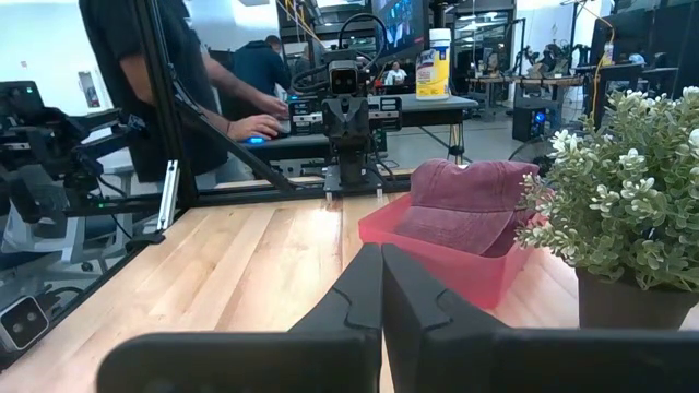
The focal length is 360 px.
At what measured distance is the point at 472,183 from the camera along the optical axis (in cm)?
43.4

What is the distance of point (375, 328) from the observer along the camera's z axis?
59 mm

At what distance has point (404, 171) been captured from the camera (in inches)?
34.57

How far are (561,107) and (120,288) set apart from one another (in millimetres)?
5423

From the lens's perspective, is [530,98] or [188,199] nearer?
[188,199]

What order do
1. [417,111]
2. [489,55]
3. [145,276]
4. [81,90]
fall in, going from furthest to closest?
[489,55] → [81,90] → [417,111] → [145,276]

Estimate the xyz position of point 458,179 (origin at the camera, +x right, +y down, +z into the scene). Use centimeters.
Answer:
(14.2, -2.5, 44.4)

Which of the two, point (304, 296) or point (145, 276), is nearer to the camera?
point (304, 296)

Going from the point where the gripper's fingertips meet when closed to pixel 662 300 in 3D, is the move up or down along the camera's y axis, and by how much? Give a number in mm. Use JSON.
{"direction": "down", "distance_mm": 51}

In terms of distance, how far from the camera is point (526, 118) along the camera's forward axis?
4.83 m

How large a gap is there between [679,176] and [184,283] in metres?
0.52

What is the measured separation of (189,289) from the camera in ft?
1.52

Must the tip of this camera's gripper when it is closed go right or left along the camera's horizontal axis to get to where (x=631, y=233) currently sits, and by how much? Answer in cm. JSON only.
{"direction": "right", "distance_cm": 18.4}

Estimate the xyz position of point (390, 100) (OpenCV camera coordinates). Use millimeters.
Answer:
(74, -162, 580)

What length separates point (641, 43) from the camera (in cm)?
379.5

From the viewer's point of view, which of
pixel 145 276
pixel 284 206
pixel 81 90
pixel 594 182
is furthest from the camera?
pixel 81 90

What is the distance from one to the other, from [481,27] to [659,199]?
5.83 meters

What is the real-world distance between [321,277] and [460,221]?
191 mm

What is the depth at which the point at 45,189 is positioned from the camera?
69.6cm

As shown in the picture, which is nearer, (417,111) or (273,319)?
(273,319)

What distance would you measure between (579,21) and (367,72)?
506.3 cm

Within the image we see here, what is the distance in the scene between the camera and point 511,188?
408 millimetres

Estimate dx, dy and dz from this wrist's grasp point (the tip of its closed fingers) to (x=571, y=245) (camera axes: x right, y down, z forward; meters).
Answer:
(0.155, 0.015, 0.147)

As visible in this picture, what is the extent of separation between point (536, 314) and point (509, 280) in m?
0.05

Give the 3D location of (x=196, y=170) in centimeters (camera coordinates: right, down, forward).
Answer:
(-35.2, -6.7, 83.1)

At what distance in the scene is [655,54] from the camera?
12.180 feet

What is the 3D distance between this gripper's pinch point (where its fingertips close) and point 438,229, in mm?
329
